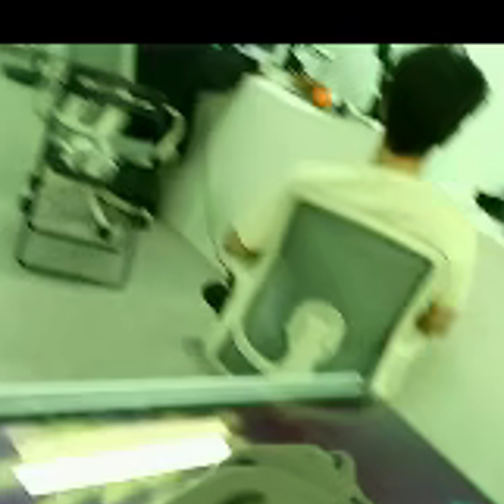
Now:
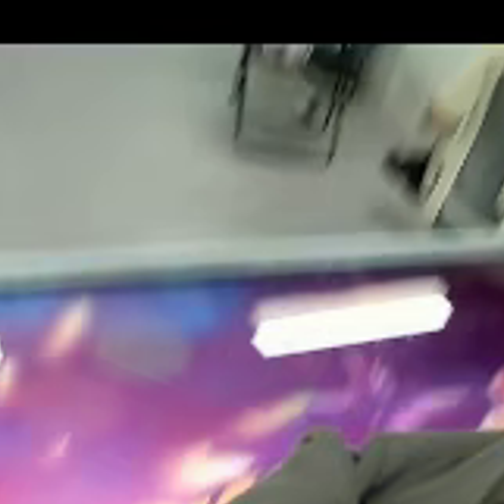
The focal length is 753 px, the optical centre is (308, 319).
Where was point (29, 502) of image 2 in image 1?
out of view
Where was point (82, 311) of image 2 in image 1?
out of view
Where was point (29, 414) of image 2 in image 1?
out of view
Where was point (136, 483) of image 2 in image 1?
out of view
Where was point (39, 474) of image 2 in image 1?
out of view
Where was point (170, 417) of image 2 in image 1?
out of view
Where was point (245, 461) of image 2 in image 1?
out of view
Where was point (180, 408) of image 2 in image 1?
out of view
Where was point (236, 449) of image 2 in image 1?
out of view
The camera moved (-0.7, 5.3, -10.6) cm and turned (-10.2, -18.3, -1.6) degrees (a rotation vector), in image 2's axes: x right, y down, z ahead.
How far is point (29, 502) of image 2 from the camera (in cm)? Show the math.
In image 1: out of view, so can't triangulate
Estimated depth: about 70.0 cm
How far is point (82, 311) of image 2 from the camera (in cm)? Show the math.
In image 1: out of view, so can't triangulate
Estimated depth: about 87.2 cm
